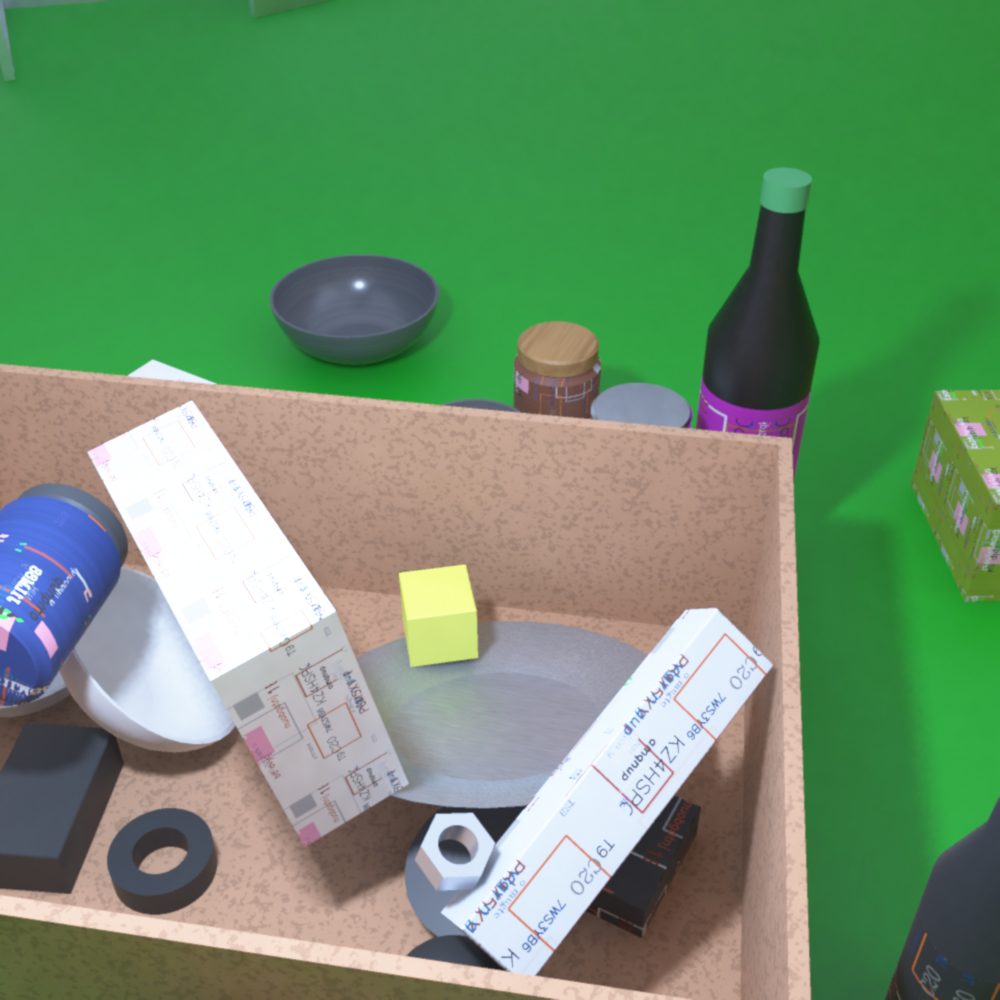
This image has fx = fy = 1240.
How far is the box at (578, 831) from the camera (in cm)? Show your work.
Real size ~ 20.3 cm
Edges: (483, 950), (739, 632)
Size in the image = sqrt((739 - 483)**2 + (950 - 632)**2) = 408 px
Distance from the camera = focal length * real size / size in the image = 1240 * 20.3 / 408 = 61.7 cm
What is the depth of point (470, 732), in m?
0.754
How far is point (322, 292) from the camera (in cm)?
122.4
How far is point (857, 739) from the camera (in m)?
0.814
